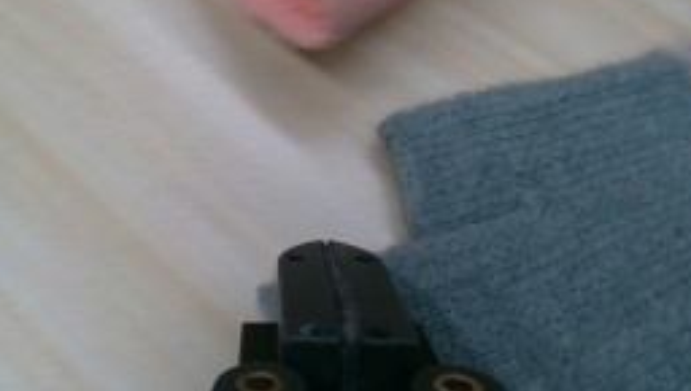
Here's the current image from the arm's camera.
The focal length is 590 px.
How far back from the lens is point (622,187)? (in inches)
About 4.6 inches.
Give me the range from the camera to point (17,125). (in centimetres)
About 12.4 centimetres.
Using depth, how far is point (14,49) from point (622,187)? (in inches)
About 5.2 inches.
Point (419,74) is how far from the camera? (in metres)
About 0.141 metres.
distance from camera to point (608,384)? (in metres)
About 0.099 metres.
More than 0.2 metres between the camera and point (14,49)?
No.
